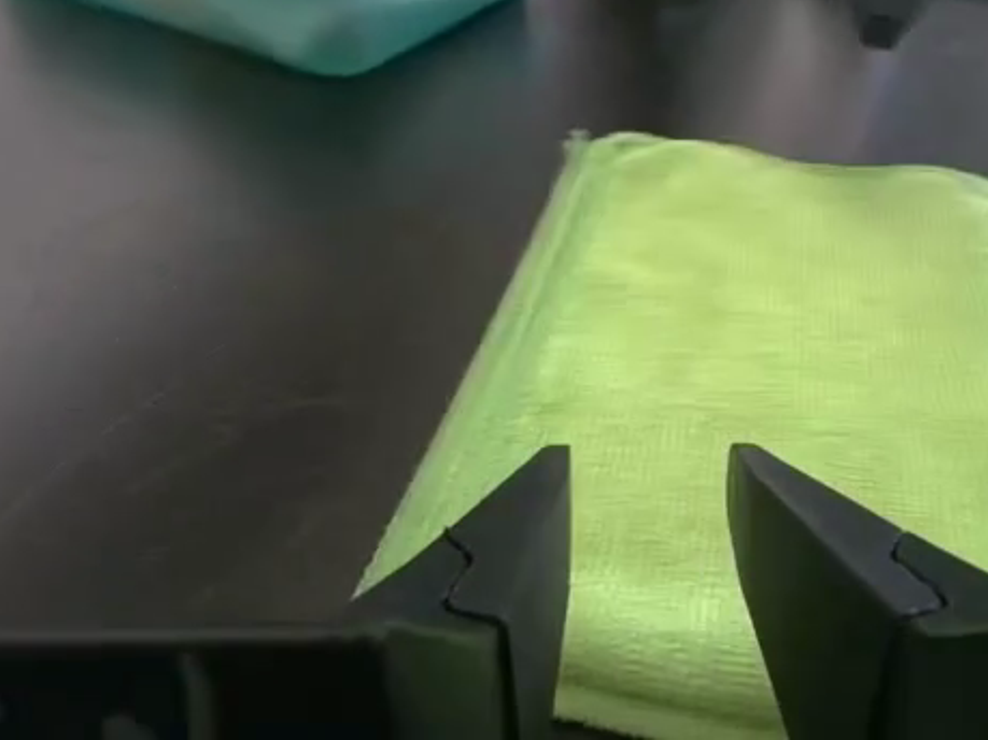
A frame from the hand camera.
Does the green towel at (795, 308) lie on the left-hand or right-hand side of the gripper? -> right
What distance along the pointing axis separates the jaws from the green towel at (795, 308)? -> 0.114 m
